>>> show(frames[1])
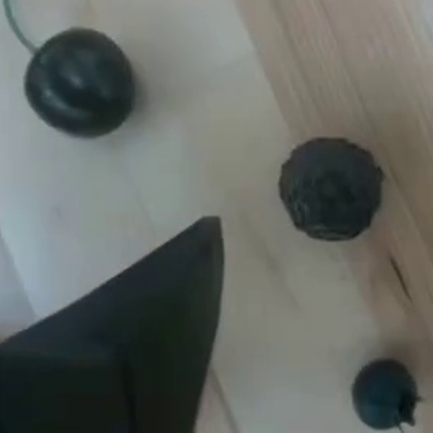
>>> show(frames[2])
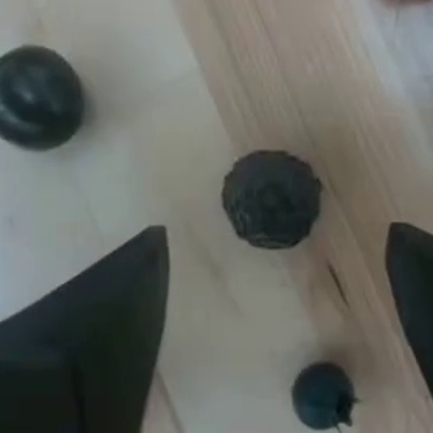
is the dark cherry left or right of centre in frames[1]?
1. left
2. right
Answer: 1
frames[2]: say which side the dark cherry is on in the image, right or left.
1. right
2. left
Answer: 2
